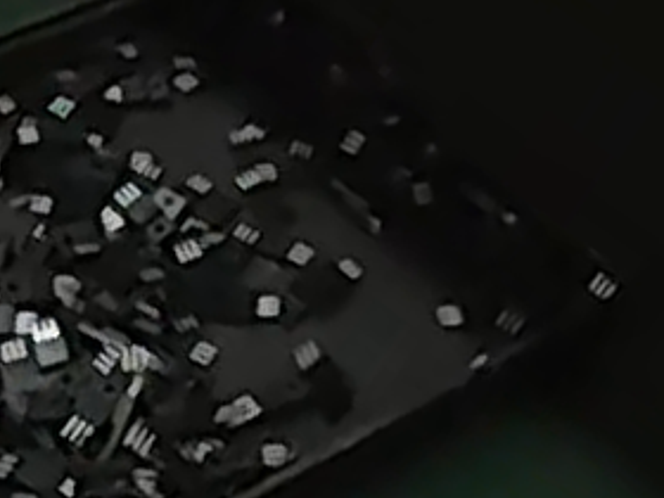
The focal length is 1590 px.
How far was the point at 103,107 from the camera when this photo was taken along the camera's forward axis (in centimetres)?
52.7

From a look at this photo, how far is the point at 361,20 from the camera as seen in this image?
2.324 ft

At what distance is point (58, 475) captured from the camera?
1.379ft

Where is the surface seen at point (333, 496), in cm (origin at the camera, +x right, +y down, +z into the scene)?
(0.0, 6.6, 42.2)

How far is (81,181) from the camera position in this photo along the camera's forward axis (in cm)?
50.3

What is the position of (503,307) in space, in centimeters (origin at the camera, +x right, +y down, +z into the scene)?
(5.1, 1.7, 48.0)

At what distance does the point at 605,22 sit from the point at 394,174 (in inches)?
10.36

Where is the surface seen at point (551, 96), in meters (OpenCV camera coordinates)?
(0.100, -0.070, 0.743)

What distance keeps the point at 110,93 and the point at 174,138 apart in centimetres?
2.9

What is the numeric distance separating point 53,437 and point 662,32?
16.25 inches

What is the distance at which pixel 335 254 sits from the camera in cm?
49.4

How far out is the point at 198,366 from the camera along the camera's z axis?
45.7 cm

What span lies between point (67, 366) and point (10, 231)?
0.056m

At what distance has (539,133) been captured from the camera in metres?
0.746

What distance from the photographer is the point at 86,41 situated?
54.0 centimetres

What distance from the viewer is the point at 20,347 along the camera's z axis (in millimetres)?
458
